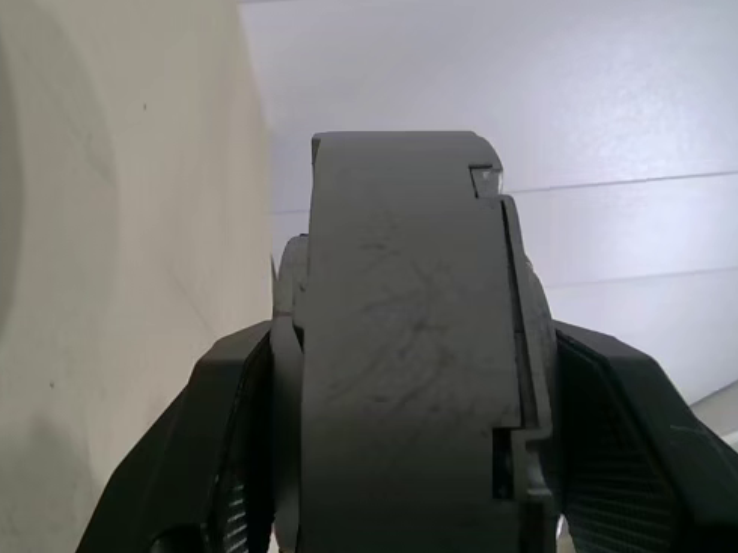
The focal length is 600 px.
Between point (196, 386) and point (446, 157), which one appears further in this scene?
point (446, 157)

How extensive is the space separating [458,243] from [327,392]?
0.030 m

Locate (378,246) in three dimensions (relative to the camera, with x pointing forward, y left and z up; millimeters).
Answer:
(88, -1, 4)

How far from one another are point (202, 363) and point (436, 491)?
3.5 cm

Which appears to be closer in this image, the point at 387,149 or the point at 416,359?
the point at 416,359

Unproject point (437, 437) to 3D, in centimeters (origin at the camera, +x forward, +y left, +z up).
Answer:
(7.2, -0.8, -2.0)

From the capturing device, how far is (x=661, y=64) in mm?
692

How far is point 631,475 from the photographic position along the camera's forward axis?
6.7 centimetres

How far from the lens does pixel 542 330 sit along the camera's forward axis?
0.085m

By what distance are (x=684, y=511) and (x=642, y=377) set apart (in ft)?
0.060

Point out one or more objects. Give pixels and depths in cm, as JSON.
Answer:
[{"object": "housing", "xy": [402, 374], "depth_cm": 7.5}]

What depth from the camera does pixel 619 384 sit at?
0.234 ft

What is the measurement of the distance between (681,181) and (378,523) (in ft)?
2.873

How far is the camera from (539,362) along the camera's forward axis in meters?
0.077

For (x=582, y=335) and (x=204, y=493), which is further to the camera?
(x=582, y=335)

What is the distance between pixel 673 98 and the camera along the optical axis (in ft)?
2.392

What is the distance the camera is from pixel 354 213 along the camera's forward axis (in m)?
0.093

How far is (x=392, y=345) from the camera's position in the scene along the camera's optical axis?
0.077 m
